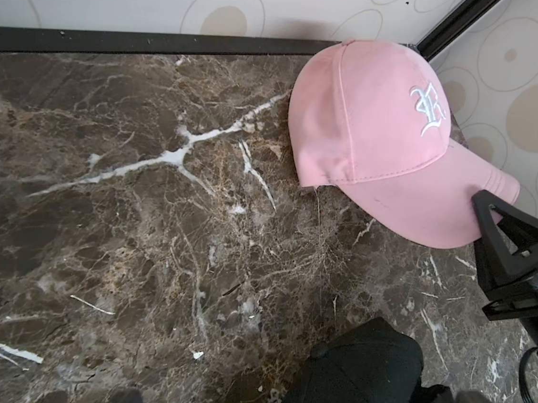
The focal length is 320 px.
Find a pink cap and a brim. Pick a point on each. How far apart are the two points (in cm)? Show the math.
Pink cap: at (369, 115), depth ~ 28.9 cm
Brim: at (420, 203), depth ~ 30.7 cm
Offset in the image plane ~ 9.0 cm
Depth offset = 30.7 - 28.9 = 1.8 cm
Distance = sqrt(offset in the image plane**2 + depth offset**2) = sqrt(9.0**2 + 1.8**2) = 9.2 cm
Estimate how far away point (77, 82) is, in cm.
24.7
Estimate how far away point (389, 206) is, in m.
0.314
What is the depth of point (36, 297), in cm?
19.8
